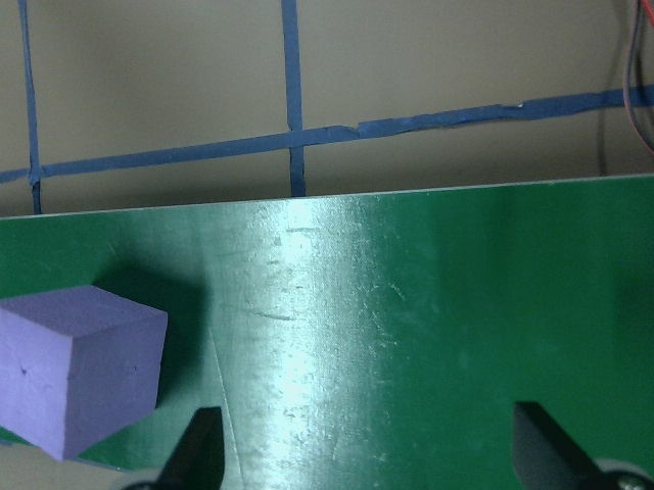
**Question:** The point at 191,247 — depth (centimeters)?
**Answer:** 24.6 centimeters

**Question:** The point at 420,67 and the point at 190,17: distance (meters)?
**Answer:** 0.165 meters

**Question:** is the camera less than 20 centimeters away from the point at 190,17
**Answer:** no

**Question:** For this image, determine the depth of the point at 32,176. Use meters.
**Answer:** 0.394 meters

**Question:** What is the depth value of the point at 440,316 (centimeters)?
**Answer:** 19.8 centimeters

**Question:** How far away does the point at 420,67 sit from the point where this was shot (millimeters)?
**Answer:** 261 millimeters

